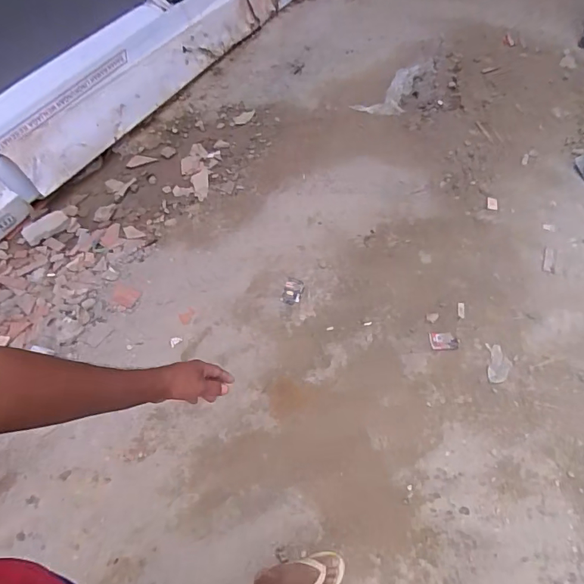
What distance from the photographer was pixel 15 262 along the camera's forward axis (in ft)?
6.07

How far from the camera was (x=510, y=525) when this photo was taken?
4.373 feet

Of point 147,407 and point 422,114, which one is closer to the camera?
point 147,407

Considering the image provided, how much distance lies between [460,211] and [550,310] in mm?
617

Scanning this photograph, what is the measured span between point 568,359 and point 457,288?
0.48 metres

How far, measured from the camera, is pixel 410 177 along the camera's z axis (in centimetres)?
223.7

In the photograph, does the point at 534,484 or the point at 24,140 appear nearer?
the point at 534,484

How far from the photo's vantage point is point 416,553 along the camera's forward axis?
51.48 inches

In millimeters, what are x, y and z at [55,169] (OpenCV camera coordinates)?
(-1035, -535, 1928)

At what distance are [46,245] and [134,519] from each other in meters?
1.18

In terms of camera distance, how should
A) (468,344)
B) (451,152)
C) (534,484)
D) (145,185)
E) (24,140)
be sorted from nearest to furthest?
1. (534,484)
2. (468,344)
3. (24,140)
4. (145,185)
5. (451,152)

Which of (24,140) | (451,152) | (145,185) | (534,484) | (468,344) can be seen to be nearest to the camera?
(534,484)

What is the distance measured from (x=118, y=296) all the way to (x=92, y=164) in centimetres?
78.4

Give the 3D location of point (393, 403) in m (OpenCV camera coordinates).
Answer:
(0.358, 0.394, 1.566)

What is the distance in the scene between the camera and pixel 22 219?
191.2 cm

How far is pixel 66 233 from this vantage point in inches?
75.36

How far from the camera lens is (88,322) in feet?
5.50

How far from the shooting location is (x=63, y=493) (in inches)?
54.09

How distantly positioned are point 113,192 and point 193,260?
607 mm

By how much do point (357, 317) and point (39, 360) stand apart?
1.39 meters

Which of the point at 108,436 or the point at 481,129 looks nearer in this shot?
the point at 108,436

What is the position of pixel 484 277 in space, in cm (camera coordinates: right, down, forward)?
(82.2, -6.0, 188.7)

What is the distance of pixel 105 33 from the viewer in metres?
2.31
